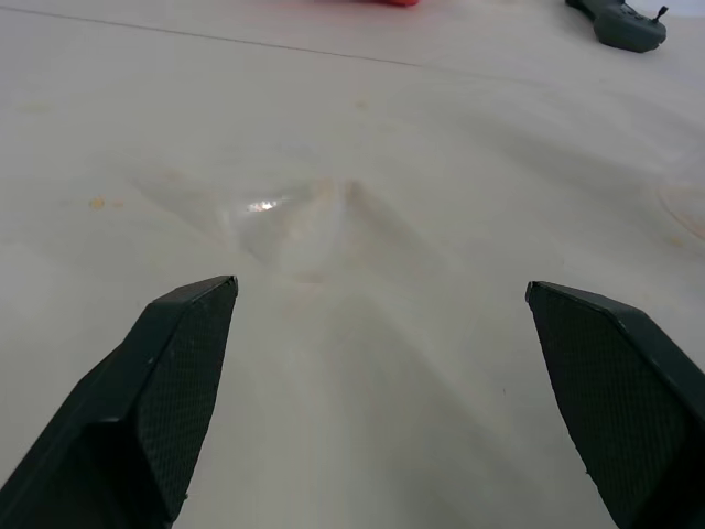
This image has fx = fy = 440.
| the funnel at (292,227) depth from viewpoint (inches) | 7.9 |
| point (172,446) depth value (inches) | 2.6 |
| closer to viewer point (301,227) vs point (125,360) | point (125,360) |
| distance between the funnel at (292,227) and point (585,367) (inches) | 5.8 |
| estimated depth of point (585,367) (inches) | 3.1 |
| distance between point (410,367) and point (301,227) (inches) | 3.3 |
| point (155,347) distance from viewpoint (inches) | 2.5 |
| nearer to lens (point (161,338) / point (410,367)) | point (161,338) |
